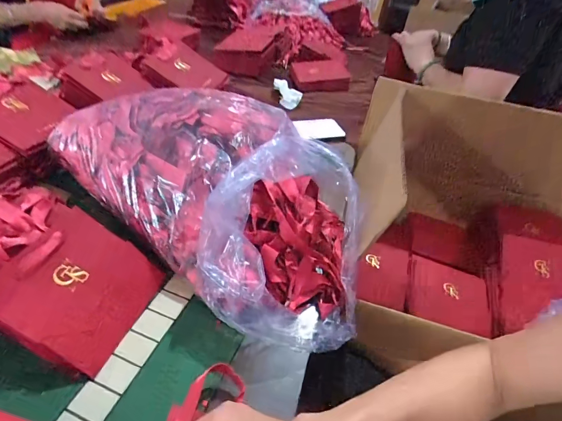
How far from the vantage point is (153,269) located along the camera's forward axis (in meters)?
0.452

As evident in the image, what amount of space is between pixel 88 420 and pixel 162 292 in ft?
0.493

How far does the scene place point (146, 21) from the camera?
54.70 inches

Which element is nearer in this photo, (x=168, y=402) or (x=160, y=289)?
(x=168, y=402)

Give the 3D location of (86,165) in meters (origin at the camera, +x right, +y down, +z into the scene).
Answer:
(-0.298, -0.069, 0.539)

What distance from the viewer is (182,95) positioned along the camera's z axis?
58.1cm

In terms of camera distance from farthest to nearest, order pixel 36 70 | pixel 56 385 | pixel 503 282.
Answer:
pixel 36 70
pixel 503 282
pixel 56 385

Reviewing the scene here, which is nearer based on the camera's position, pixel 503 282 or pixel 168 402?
pixel 168 402

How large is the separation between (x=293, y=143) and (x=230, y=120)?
100mm

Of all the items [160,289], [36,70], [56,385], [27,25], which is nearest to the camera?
[56,385]

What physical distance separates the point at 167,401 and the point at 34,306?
0.168 metres

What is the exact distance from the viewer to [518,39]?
0.740 metres

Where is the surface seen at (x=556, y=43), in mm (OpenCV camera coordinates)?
(606, -367, 774)

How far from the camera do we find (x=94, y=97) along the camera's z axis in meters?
0.654

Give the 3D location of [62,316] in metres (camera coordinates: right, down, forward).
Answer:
(-0.232, 0.113, 0.374)

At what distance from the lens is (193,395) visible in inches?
13.62

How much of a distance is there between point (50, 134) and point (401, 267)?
2.169ft

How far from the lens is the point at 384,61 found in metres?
1.034

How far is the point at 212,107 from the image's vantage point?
0.524 metres

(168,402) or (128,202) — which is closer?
(168,402)

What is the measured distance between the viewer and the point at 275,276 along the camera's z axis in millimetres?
436

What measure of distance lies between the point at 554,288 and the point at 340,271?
0.425m

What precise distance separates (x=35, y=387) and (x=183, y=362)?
0.147 m
